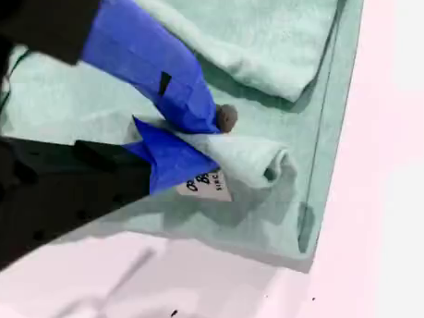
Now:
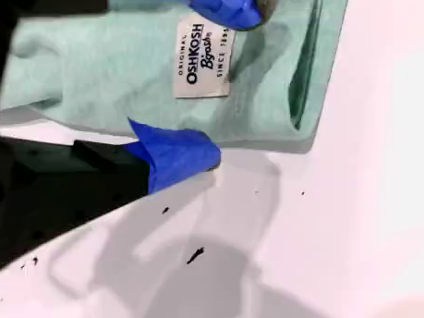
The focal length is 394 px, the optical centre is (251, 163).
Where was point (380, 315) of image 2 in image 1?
out of view
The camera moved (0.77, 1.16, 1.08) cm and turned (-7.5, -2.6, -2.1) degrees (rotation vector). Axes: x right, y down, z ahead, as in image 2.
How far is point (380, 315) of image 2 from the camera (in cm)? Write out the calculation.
Same point in image 1: out of view, so can't triangulate
Estimated depth ≈ 10.0 cm
